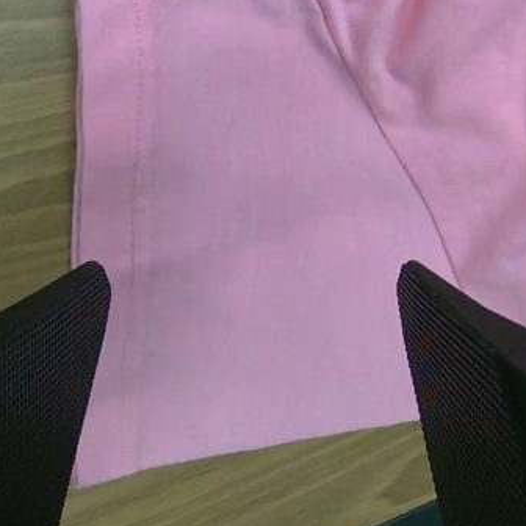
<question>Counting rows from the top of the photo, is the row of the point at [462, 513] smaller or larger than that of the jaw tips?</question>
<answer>larger</answer>
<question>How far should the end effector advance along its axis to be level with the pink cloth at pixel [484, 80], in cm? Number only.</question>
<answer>9.9</answer>
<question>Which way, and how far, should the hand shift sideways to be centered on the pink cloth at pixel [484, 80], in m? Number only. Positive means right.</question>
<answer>0.085</answer>
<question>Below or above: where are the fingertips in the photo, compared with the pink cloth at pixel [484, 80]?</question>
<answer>below</answer>
